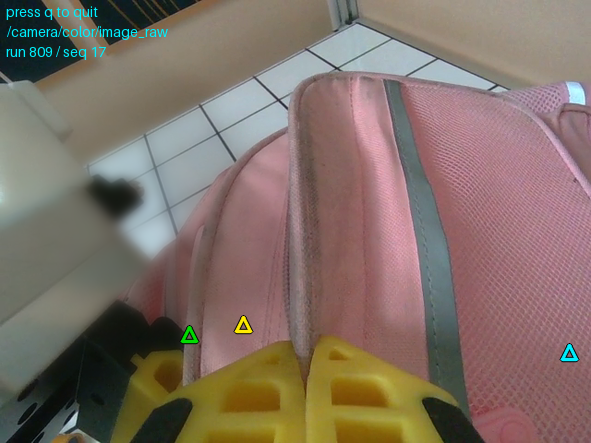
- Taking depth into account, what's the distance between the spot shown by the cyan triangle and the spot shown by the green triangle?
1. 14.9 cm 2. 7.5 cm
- 1
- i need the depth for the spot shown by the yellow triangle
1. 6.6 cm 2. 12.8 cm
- 2
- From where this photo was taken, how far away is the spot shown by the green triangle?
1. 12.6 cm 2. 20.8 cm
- 1
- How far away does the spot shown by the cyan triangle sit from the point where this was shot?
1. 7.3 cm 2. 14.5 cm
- 2
